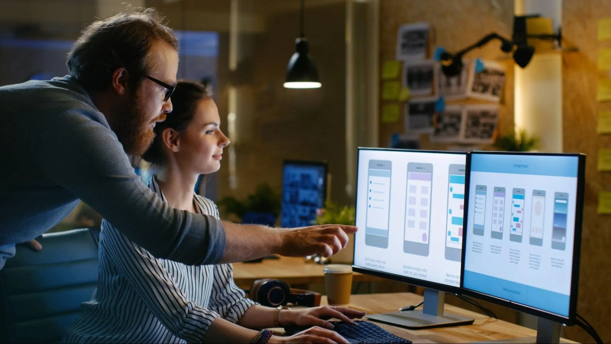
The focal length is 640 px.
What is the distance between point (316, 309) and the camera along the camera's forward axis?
1674 mm

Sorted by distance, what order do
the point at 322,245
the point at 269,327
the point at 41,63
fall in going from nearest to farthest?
the point at 322,245, the point at 269,327, the point at 41,63

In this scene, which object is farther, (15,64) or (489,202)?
(15,64)

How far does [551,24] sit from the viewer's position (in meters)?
3.01

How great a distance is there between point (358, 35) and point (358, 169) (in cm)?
237

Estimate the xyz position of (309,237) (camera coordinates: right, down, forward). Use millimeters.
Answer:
(9, 136, 1333)

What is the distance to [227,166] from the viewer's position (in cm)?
388

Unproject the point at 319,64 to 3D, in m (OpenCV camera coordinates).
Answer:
(0.09, -0.68, 4.08)

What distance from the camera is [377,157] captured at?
6.17 feet

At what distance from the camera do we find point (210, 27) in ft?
12.6

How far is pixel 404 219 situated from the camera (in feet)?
5.90

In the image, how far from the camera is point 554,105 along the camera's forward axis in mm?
3025

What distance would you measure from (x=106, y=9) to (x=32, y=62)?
1.62 feet

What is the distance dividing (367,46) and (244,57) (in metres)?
0.81

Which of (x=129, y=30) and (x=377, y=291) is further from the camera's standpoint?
(x=377, y=291)

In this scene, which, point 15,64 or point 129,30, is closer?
point 129,30

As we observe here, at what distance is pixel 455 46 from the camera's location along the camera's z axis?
3.61 meters

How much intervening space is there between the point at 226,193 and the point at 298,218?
800mm

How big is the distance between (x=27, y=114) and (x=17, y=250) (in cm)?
64

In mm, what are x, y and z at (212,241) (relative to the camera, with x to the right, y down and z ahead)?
(-185, 138, 1281)

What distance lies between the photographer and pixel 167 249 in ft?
4.13

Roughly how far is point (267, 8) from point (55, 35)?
4.13 ft

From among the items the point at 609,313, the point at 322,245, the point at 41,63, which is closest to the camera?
the point at 322,245
